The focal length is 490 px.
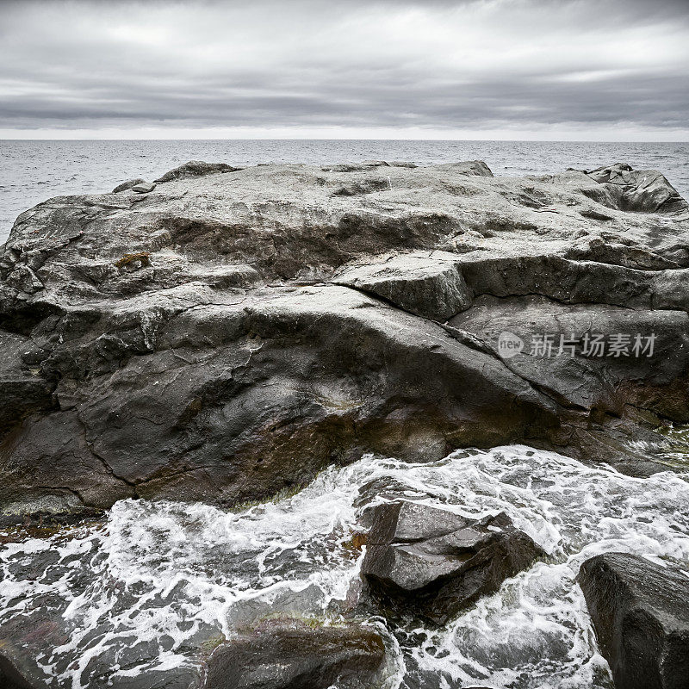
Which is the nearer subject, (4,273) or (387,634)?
(387,634)

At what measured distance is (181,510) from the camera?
544cm

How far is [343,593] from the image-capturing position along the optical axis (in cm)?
432

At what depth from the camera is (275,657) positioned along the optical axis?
3.62m

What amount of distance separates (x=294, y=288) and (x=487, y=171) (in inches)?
361

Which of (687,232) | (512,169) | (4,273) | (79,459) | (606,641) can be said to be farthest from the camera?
(512,169)

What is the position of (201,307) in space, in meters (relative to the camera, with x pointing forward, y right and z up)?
(6.77, -1.95, 0.51)

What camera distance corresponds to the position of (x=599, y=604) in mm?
4020

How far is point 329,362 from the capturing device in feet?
21.3

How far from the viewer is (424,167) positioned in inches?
496

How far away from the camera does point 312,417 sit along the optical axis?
609cm

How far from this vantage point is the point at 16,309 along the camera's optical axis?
689 centimetres

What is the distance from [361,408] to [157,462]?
2.51 metres

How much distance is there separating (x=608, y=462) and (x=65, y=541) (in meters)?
6.19

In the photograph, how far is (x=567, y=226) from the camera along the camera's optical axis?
8898 mm

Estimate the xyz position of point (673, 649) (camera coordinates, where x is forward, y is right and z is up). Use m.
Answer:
(3.23, 2.15, -2.00)

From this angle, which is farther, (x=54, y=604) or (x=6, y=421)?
(x=6, y=421)

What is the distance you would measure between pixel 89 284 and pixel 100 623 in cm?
476

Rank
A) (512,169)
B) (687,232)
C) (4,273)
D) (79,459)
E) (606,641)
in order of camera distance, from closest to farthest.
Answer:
(606,641), (79,459), (4,273), (687,232), (512,169)

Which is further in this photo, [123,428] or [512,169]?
[512,169]

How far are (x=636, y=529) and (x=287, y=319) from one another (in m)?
4.58

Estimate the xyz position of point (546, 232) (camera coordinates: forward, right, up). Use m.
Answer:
(8.80, 3.60, 1.99)

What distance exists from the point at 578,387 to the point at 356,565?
3.85m
